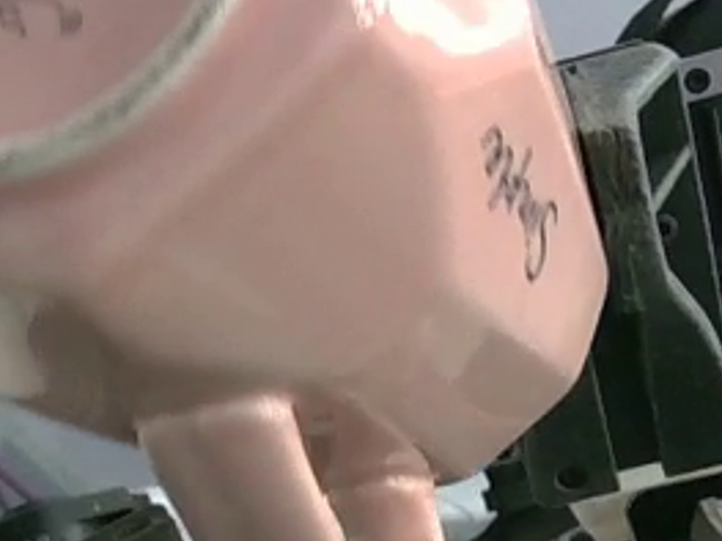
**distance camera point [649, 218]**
roughly 7.4 inches

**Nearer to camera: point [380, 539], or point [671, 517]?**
point [380, 539]

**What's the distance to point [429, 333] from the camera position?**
roughly 4.4 inches

